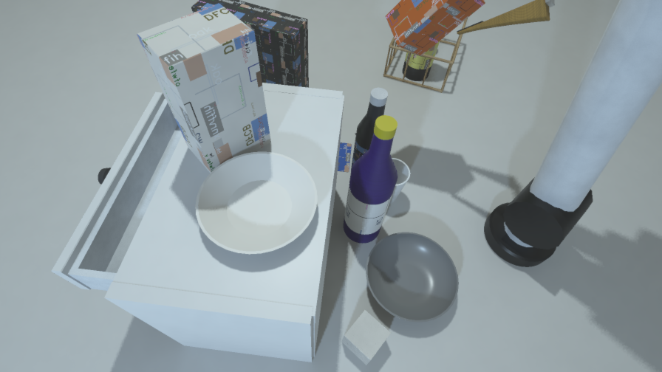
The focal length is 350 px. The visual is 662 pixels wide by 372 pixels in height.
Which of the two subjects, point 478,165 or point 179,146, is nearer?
point 179,146

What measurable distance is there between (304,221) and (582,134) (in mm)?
390

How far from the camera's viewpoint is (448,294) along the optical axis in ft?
2.062

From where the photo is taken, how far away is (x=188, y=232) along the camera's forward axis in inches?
16.10

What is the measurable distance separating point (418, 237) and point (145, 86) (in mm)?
794

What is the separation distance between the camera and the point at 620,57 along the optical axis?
395mm

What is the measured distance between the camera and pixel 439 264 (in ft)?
2.179

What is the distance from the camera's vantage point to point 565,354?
0.602m

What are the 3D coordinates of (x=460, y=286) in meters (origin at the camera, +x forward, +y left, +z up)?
(0.663, -0.244, -0.188)

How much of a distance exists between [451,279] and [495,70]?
0.692 m

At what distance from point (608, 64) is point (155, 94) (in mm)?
622

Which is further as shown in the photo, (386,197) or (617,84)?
(386,197)

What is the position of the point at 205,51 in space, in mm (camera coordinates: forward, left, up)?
(329, 118, 126)

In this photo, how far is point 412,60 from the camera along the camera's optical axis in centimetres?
94.4

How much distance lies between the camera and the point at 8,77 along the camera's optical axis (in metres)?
0.931

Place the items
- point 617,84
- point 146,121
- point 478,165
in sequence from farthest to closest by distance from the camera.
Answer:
point 478,165 > point 146,121 > point 617,84

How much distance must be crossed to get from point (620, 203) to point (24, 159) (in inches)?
52.40

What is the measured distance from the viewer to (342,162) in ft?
2.673

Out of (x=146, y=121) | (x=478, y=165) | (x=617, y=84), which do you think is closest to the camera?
(x=617, y=84)

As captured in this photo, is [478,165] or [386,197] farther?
[478,165]

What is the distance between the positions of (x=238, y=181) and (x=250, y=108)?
9.3 cm

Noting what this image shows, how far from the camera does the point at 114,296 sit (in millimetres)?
364

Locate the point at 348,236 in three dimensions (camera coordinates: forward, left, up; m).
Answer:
(0.707, -0.035, -0.102)
